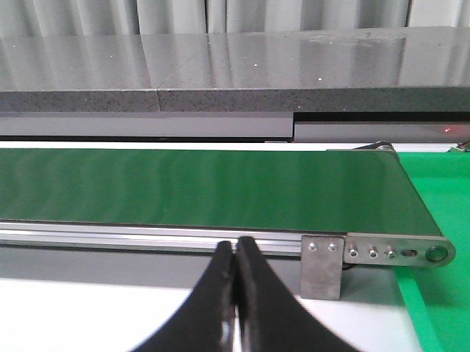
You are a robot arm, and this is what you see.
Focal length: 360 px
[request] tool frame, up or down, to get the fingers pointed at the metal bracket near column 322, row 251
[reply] The gripper should go down.
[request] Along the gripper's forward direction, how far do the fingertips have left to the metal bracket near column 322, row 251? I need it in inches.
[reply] Still 6 inches.
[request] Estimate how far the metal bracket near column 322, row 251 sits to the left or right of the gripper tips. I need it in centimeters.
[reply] It's 7 centimeters to the right.
